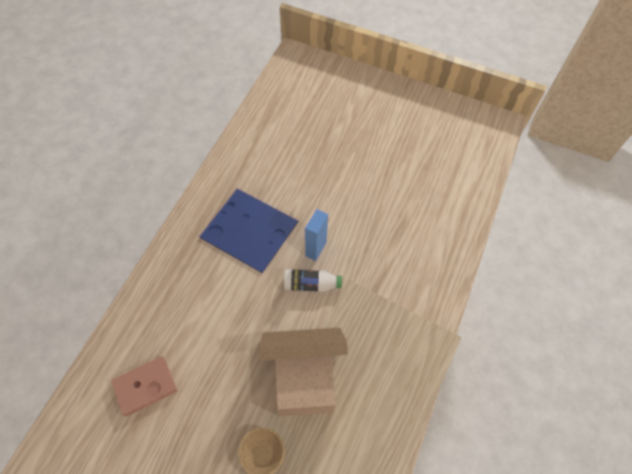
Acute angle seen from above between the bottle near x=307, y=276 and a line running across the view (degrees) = 2
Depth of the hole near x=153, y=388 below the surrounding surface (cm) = 0.7
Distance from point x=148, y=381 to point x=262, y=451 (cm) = 28.1
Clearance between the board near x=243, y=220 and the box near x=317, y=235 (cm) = 6.0
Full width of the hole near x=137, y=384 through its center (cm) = 1.6
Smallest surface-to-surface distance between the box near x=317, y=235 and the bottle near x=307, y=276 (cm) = 3.6
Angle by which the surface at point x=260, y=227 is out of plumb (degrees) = 90
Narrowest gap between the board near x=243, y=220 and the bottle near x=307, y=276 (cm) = 5.0
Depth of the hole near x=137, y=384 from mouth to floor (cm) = 1.4
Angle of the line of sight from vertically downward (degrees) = 27
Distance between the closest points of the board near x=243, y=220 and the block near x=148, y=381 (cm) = 28.1
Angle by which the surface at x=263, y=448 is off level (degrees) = 1
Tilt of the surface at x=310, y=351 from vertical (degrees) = 61
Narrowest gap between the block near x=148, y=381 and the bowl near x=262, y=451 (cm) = 18.1
